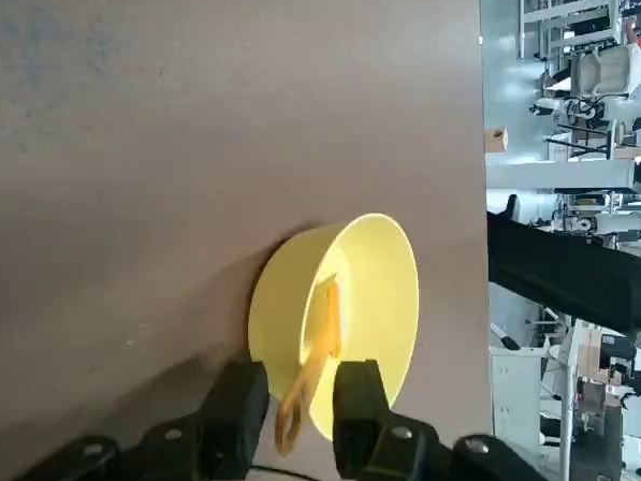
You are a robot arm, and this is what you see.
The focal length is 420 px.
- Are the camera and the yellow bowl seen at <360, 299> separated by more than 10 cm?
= Yes
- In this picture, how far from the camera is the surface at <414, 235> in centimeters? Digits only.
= 36.6
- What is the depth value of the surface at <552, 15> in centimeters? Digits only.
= 371.8
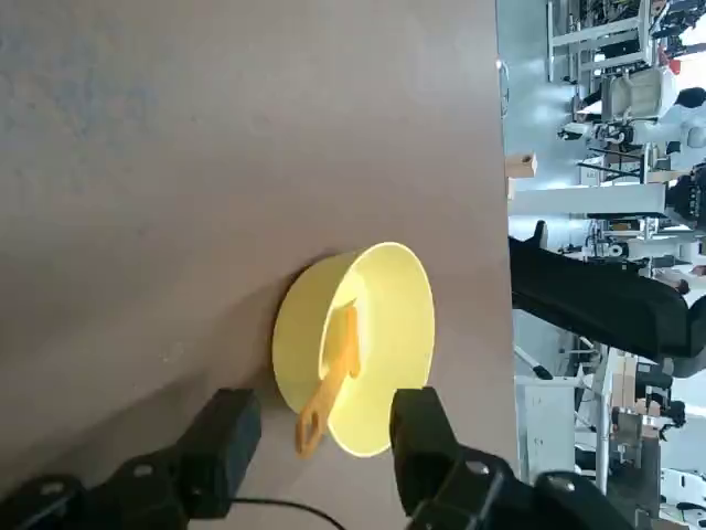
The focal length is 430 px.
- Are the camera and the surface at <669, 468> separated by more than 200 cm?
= Yes
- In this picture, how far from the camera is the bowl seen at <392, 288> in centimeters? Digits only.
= 28.3
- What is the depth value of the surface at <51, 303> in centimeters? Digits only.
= 14.6
